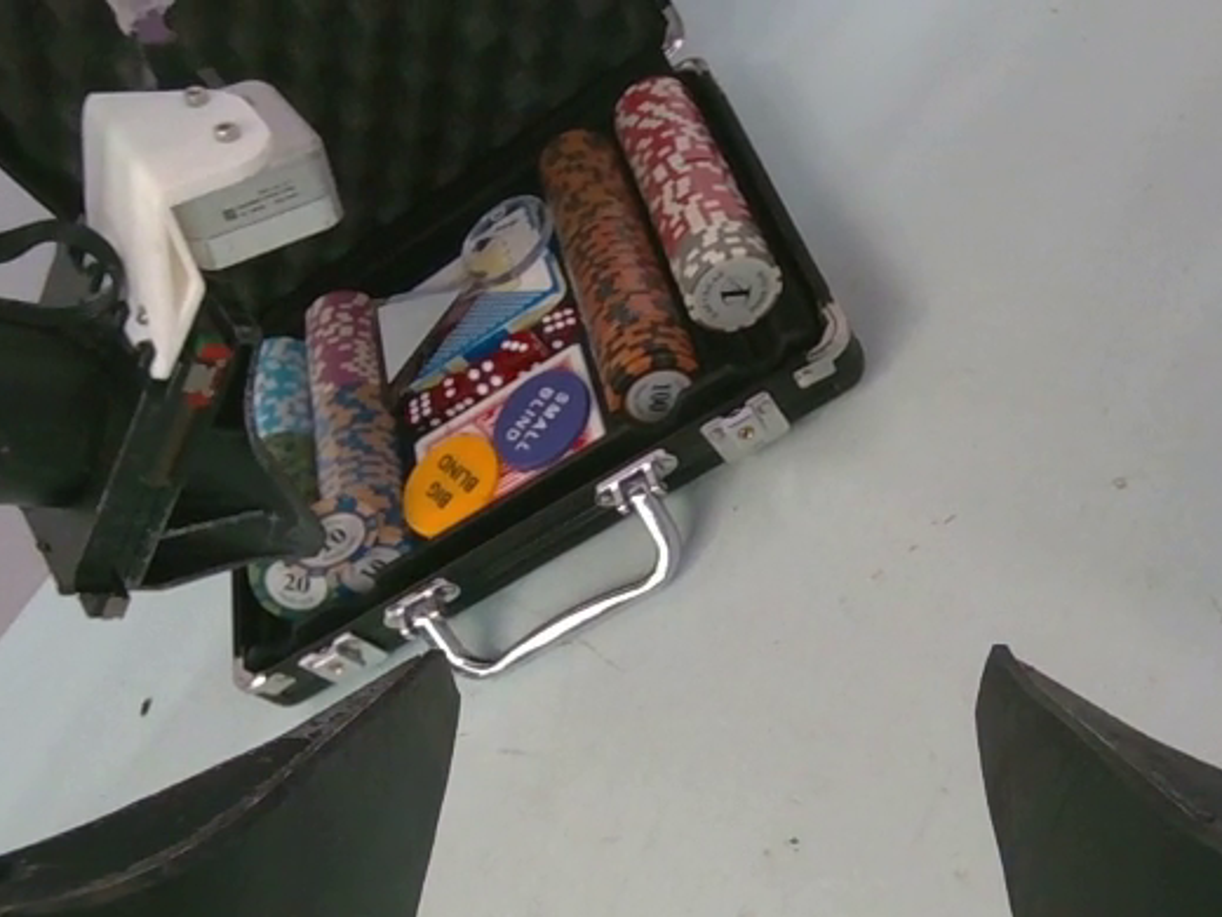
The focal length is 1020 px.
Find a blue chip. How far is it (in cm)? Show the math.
Pixel: (544, 412)
Opposite edges: (501, 460), (582, 378)
Apparent size = sqrt((582 - 501)^2 + (460 - 378)^2) = 115 px
Actual size ≈ 4.8 cm
Distance = focal length * actual size / apparent size = 1020 * 4.8 / 115 = 42.6 cm
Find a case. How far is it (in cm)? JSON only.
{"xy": [433, 83], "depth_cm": 47.8}
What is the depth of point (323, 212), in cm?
26.6
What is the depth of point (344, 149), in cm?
49.0
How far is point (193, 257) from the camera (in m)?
0.249
